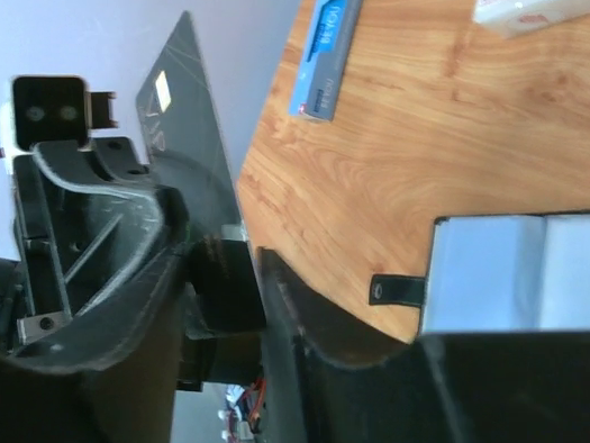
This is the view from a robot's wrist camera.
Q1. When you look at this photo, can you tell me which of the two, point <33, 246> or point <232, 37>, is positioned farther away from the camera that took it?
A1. point <232, 37>

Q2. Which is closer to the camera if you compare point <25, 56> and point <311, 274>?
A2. point <311, 274>

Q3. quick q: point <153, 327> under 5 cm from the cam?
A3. no

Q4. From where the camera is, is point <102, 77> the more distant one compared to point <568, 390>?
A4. yes

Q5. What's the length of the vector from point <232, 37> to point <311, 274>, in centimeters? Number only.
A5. 37.2

